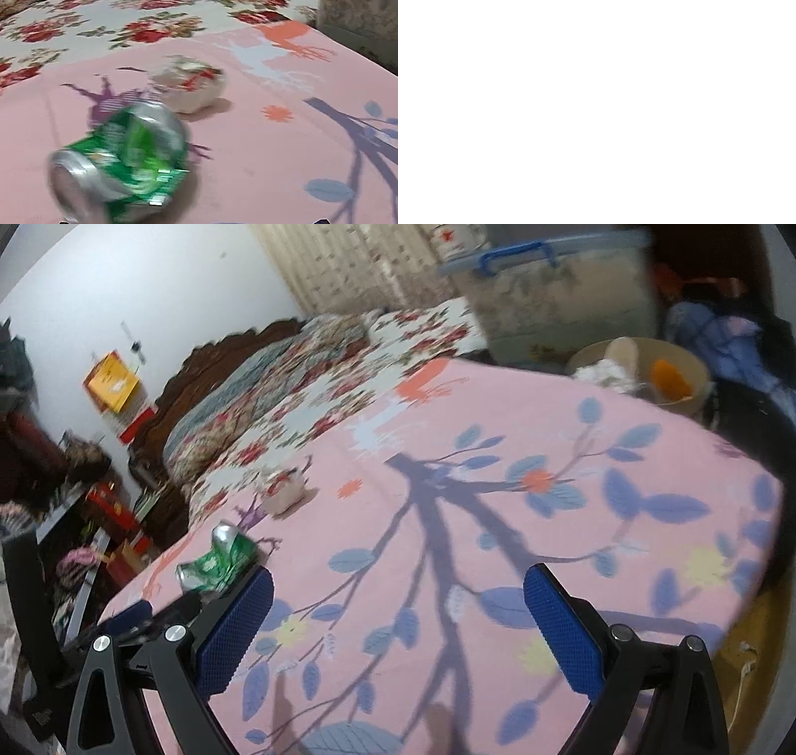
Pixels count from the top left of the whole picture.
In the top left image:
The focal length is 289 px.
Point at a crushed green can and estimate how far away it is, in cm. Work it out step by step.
Position in the image: (121, 168)
Endpoints: (63, 210), (187, 128)
Apparent span = √((187 - 63)² + (210 - 128)²) = 149 px
True span ≈ 10.7 cm
Depth = focal length · true span / apparent span = 289 · 10.7 / 149 = 20.8 cm
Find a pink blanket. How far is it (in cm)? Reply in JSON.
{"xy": [297, 133], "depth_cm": 28.2}
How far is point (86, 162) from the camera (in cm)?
16.8
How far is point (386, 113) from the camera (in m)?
0.316
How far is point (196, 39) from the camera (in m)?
0.485
